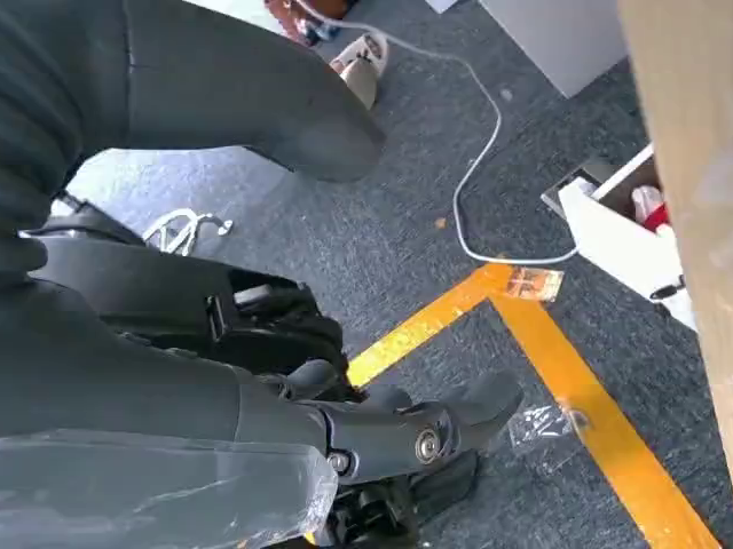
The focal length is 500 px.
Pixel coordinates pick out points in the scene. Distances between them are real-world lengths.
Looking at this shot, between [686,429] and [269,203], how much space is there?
3.263ft

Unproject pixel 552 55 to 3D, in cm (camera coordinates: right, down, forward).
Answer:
(28.3, -33.4, 73.9)

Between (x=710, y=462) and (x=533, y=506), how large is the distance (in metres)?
0.189

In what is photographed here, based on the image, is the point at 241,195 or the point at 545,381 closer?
the point at 545,381

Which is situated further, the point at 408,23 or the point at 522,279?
the point at 408,23

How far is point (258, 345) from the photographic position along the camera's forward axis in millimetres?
348

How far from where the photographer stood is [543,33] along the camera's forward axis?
719 millimetres

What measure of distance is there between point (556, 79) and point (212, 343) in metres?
0.685

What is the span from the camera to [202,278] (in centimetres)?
36.7

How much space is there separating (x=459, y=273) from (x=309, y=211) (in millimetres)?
458

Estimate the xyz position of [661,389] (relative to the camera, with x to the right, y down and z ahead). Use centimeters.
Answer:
(33.0, 12.9, 53.4)

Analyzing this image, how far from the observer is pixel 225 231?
1.298 m

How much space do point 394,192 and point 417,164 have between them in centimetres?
7.2

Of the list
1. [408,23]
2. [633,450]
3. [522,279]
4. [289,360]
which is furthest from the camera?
[408,23]

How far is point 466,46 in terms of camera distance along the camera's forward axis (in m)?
1.056

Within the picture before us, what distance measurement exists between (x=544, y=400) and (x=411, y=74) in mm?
818

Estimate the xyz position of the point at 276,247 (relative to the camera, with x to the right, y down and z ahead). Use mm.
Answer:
(-201, -60, 1126)

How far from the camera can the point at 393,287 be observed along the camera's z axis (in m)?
0.850

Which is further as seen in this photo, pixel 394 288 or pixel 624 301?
pixel 394 288

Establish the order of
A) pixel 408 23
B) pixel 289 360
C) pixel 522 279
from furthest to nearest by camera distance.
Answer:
pixel 408 23 > pixel 522 279 > pixel 289 360

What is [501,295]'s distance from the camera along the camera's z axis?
715mm

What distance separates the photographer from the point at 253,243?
3.909 ft

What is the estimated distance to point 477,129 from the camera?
910 mm
